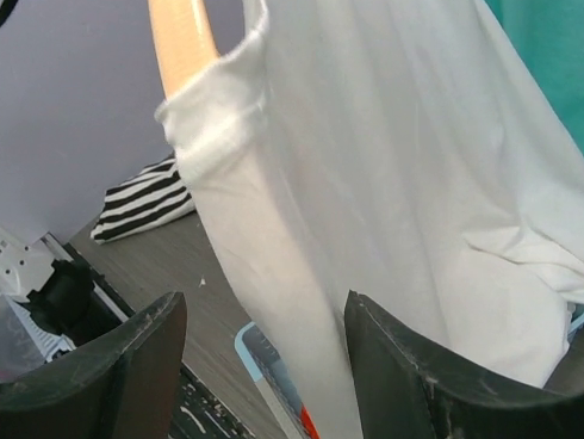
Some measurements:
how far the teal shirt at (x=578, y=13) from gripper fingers Around 38.4 cm to the teal shirt at (x=578, y=13).
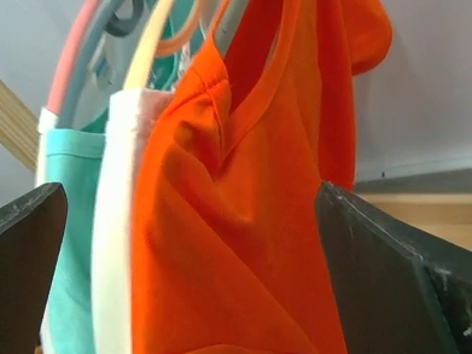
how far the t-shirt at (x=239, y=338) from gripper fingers Around 13.1 cm to the t-shirt at (x=239, y=338).
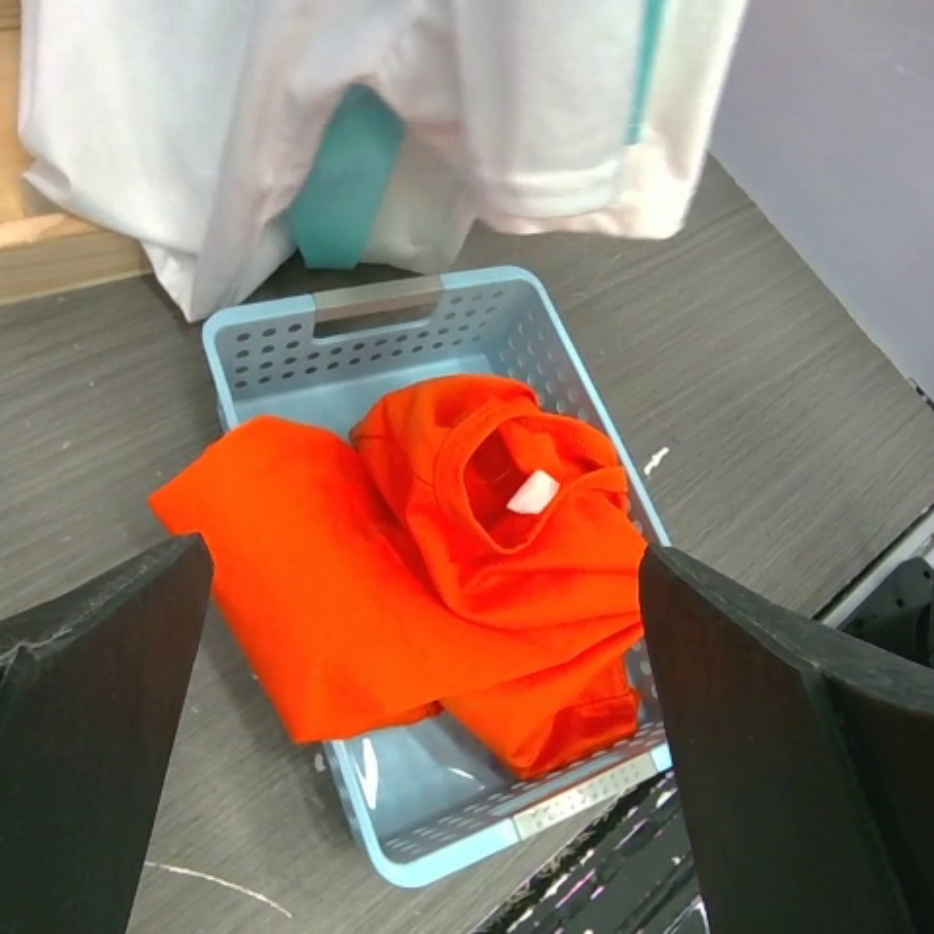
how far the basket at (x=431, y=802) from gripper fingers Around 30.3 cm to the basket at (x=431, y=802).
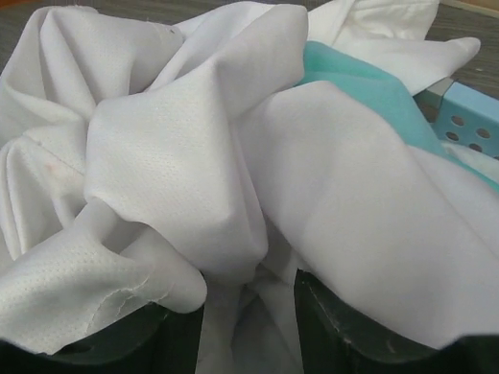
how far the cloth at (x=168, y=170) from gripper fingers Around 6.2 cm to the cloth at (x=168, y=170).
